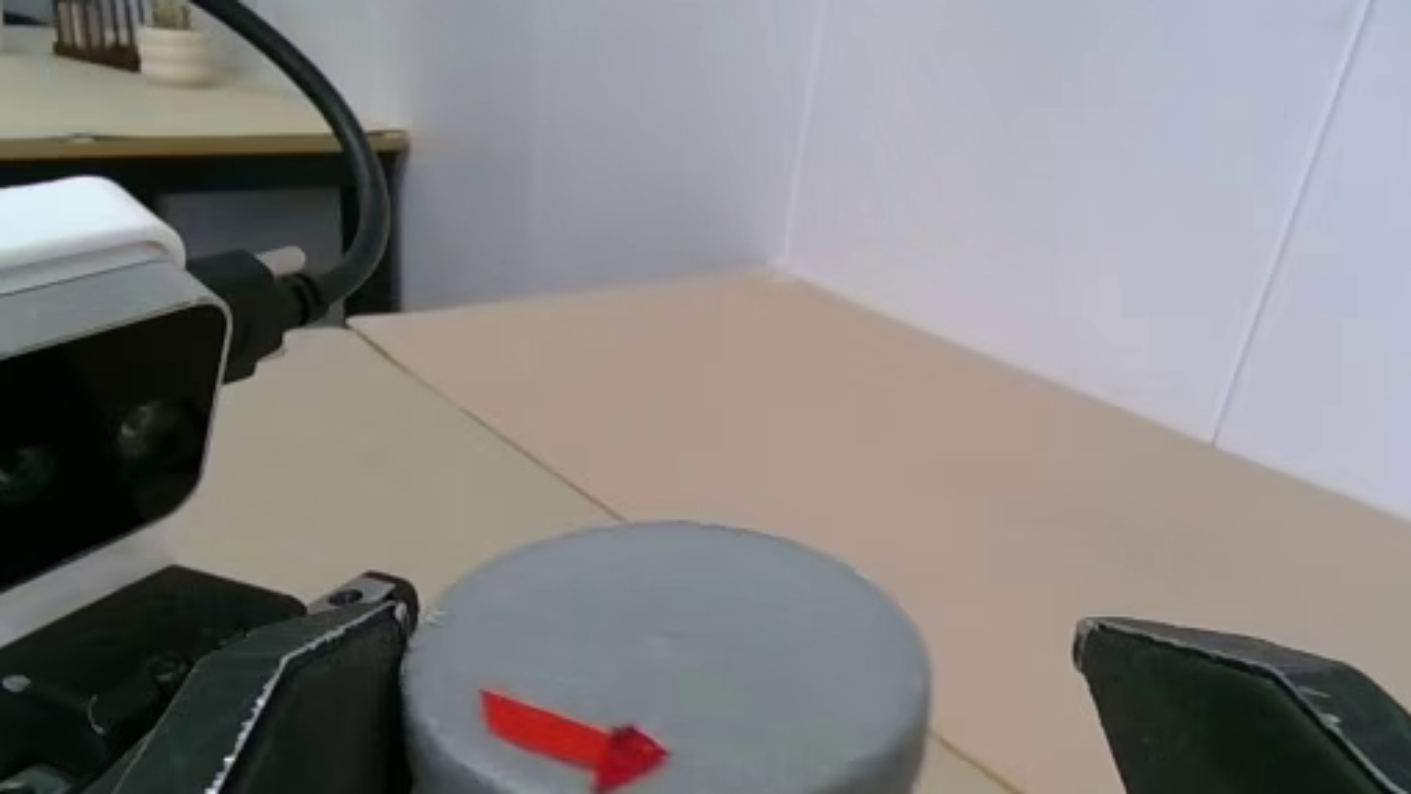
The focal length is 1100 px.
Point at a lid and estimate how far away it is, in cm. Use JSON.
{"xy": [665, 695], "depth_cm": 9.6}
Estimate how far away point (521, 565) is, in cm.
11.4
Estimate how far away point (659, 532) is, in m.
0.12
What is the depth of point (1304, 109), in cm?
67.0
